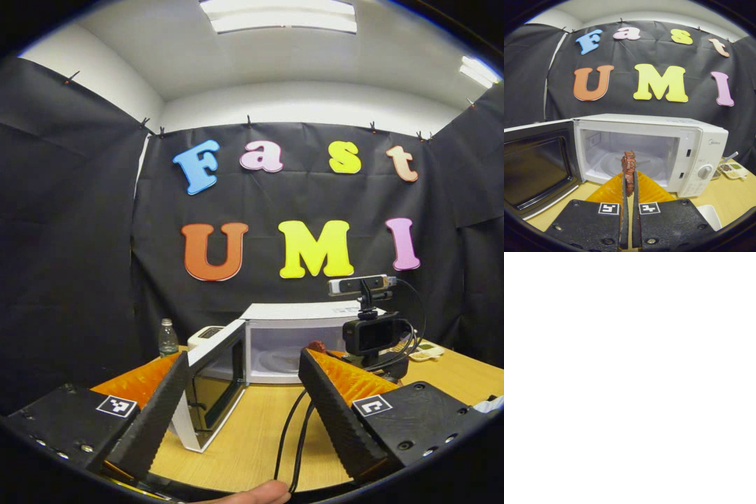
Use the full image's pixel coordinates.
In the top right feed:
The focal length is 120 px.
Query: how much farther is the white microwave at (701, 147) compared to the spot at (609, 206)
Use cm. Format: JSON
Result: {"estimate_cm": 16.9}
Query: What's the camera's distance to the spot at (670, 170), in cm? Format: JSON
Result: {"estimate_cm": 29.9}
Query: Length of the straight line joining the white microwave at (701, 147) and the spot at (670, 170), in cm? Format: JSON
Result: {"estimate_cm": 12.7}
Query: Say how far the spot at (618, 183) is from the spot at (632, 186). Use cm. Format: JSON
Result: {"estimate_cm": 1.6}
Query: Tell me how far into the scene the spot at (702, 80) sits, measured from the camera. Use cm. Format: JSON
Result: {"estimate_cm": 59.0}
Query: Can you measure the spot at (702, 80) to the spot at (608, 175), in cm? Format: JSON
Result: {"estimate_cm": 82.1}
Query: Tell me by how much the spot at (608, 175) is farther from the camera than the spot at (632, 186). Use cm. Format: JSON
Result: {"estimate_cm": 24.6}
